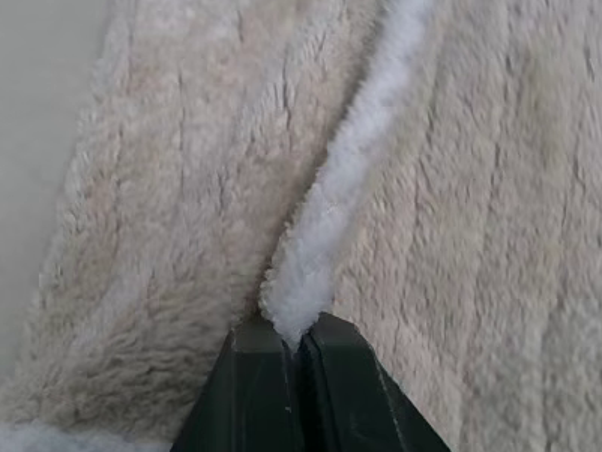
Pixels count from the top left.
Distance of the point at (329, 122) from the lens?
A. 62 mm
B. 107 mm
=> B
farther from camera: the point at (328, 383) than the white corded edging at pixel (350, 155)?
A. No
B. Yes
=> A
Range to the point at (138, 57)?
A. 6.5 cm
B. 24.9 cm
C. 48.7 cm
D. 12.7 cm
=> D
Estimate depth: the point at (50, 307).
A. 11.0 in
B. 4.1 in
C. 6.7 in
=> B
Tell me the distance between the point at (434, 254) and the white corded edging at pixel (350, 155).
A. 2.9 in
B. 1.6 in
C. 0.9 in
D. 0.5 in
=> C
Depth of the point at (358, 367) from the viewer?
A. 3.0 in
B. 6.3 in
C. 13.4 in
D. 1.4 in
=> A
